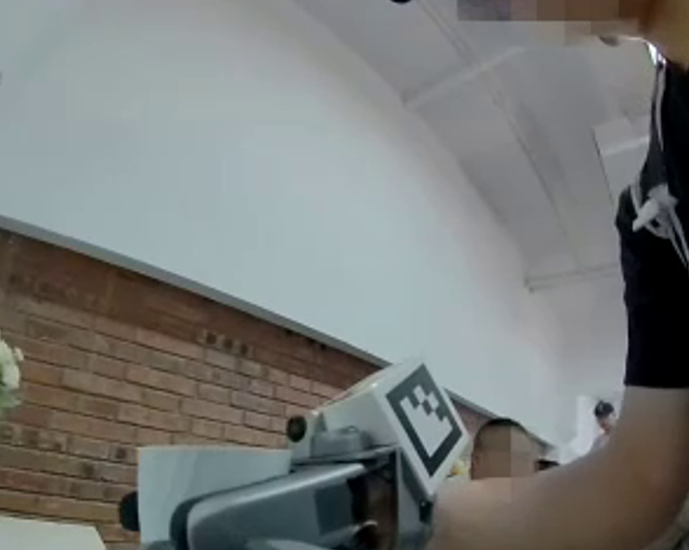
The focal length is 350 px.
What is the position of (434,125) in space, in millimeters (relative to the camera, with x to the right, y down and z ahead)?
(622, -997, 2511)

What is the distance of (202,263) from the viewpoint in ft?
3.091

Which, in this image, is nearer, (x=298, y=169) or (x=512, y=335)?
(x=298, y=169)

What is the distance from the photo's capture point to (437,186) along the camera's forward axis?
2324 millimetres

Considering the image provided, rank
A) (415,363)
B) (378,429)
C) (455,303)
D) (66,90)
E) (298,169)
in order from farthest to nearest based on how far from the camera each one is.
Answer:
(455,303)
(298,169)
(66,90)
(415,363)
(378,429)

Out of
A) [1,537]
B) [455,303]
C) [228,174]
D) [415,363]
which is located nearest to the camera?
[415,363]

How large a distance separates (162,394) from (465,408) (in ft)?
6.530

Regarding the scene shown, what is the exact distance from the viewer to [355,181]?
5.313 ft

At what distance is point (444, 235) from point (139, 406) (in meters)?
1.898

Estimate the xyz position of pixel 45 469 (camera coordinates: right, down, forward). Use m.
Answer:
(-0.706, 0.448, 0.555)

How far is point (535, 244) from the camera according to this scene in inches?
141.16

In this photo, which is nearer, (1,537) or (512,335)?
(1,537)

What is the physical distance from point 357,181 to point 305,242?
0.498 meters

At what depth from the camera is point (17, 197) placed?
0.607 metres

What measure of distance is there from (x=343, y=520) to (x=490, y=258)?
9.613ft

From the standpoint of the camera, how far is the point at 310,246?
50.79 inches

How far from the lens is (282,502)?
0.363 feet

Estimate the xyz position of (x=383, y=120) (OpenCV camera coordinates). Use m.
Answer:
(0.232, -0.830, 2.018)

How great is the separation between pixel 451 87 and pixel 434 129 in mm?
431

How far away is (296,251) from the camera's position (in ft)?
4.041

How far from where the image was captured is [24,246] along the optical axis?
2.243 ft

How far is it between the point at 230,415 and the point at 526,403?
293.9 cm

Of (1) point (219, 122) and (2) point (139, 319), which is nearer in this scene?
(2) point (139, 319)
